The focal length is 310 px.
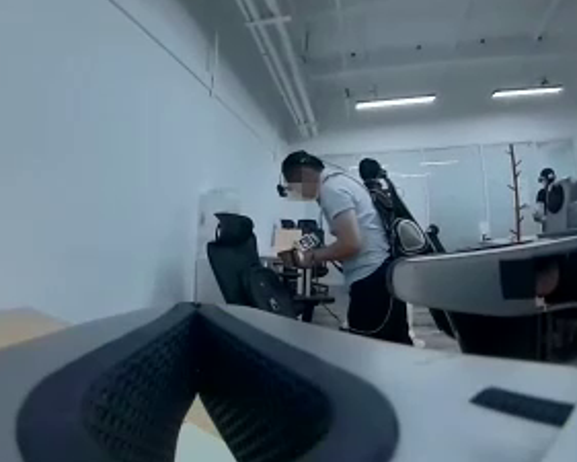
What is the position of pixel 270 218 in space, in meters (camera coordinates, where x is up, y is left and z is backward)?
(0.168, 0.253, -4.433)

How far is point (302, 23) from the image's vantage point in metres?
3.795

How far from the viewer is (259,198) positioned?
3.845 metres

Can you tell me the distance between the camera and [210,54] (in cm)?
229.0

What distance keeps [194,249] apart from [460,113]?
566.3cm

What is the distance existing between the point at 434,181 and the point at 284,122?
2.917 metres

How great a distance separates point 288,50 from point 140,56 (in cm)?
178.3

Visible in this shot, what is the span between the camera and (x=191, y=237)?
6.888 feet

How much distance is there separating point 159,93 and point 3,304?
1.382 metres

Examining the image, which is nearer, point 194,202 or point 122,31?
point 122,31

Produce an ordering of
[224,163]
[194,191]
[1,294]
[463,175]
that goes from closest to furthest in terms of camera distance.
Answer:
[1,294], [194,191], [224,163], [463,175]

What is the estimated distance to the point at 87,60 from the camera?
0.985 m

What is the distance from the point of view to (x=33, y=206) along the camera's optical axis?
0.842 metres

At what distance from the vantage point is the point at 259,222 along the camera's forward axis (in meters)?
3.877

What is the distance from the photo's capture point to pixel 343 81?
17.402 ft

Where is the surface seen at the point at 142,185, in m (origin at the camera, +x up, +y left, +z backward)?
(0.218, 0.755, -1.490)

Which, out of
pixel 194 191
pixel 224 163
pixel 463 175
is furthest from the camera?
pixel 463 175

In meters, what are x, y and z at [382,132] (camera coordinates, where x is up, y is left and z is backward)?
(1.759, -1.817, -5.721)

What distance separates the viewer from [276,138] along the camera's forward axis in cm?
482.8

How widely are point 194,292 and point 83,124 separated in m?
1.453

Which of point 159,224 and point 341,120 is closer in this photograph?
point 159,224

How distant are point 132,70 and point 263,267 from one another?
137.0 cm

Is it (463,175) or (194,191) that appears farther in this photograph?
(463,175)
